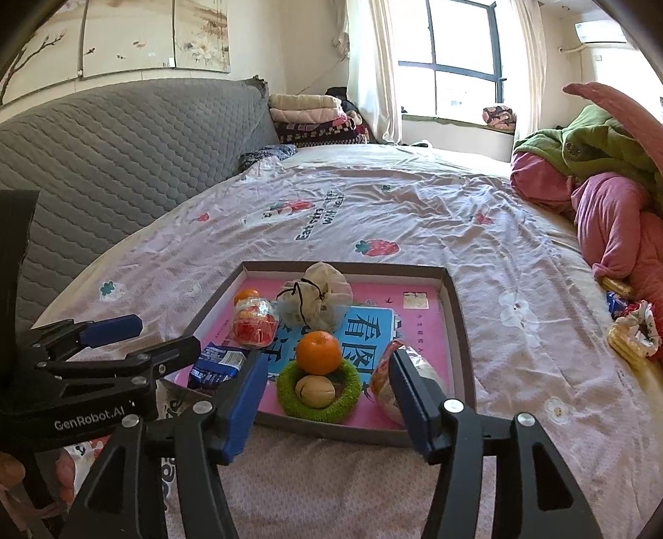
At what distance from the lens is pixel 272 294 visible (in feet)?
1.18

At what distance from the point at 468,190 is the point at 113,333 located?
82.4 centimetres

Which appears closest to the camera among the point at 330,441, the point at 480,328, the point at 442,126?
the point at 330,441

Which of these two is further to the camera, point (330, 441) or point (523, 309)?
point (523, 309)

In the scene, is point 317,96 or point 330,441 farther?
point 317,96

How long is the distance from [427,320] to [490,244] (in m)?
0.26

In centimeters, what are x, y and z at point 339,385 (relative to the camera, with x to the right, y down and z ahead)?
(0.7, 10.2, 21.3)

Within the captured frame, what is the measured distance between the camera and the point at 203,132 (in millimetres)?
968

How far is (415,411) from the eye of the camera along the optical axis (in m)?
0.07

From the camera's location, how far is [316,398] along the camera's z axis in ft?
0.63

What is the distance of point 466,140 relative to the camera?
2268 mm

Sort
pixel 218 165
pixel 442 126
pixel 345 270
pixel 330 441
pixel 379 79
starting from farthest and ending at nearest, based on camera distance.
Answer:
pixel 442 126 > pixel 379 79 > pixel 218 165 > pixel 345 270 > pixel 330 441

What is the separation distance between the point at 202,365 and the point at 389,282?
255 millimetres

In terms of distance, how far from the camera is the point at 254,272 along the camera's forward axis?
39.5cm

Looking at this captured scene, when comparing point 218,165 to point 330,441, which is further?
point 218,165

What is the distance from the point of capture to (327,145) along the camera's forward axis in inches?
63.24

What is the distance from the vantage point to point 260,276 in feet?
1.29

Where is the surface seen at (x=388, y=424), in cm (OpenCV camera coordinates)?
(4.8, 12.7, 18.5)

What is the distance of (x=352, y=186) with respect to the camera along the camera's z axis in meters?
0.71

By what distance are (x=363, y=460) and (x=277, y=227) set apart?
1.512 ft

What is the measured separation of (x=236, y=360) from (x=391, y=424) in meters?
0.16

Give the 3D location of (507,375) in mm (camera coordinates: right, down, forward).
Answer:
(183, 105, 208)

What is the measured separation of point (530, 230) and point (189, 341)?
617 millimetres
